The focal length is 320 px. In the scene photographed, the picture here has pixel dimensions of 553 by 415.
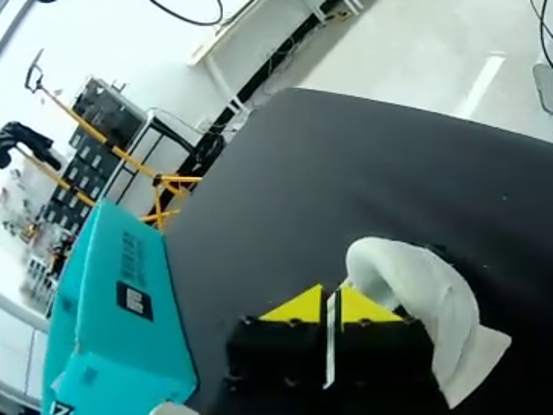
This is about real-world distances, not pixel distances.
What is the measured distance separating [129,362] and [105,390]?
0.06 meters

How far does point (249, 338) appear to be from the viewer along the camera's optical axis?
81 millimetres

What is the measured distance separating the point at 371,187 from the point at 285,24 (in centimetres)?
309.6

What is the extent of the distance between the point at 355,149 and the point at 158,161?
115.14 inches

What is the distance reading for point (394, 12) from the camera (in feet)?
6.56

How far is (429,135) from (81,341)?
0.41 meters

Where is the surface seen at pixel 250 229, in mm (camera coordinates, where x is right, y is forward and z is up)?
(-34, 424, -29)

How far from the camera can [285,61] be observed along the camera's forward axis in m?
2.98

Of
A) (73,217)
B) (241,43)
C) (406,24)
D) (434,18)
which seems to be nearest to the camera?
(434,18)

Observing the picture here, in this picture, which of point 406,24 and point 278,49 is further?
point 278,49

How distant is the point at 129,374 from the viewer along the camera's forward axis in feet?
0.96

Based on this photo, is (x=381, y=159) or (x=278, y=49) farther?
(x=278, y=49)

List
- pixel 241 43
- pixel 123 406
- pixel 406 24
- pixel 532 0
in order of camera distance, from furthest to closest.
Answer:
pixel 241 43 > pixel 406 24 > pixel 532 0 > pixel 123 406

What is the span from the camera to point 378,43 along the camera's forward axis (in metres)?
1.94

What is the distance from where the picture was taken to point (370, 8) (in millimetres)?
2320

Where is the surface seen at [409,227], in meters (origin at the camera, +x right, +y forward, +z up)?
(0.110, 0.251, -0.019)

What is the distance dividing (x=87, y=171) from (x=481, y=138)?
281.0cm

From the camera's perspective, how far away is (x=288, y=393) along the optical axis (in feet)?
0.23

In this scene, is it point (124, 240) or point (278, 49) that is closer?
point (124, 240)

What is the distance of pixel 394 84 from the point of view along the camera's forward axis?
159.1 cm

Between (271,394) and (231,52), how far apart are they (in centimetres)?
311.2

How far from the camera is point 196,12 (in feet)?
8.12

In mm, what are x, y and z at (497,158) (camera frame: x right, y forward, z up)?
(180, 214, 37)
